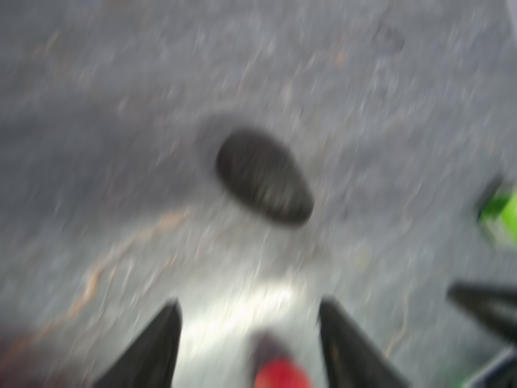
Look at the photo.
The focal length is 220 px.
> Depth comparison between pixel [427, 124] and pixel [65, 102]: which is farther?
pixel [427, 124]
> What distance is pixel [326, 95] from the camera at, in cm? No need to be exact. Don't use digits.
twenty-four centimetres
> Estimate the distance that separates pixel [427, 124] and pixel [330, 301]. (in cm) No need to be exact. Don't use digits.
twenty-nine centimetres
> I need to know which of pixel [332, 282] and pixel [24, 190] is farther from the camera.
pixel [332, 282]
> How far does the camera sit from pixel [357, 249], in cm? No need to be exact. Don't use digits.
twenty-five centimetres
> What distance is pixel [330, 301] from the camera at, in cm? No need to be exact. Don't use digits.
nine centimetres
